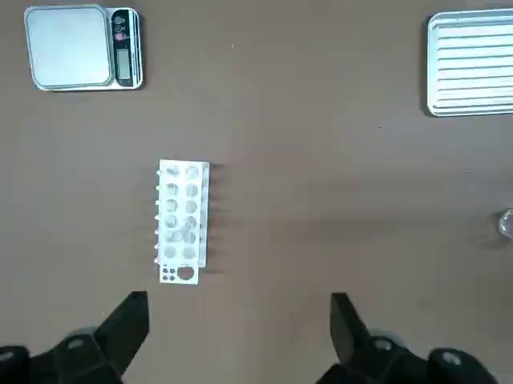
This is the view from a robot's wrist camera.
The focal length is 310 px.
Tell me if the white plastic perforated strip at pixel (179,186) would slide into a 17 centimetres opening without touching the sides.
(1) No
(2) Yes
2
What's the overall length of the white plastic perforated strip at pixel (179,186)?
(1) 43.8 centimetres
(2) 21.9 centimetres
2
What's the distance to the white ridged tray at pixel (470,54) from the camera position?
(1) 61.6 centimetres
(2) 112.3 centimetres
1
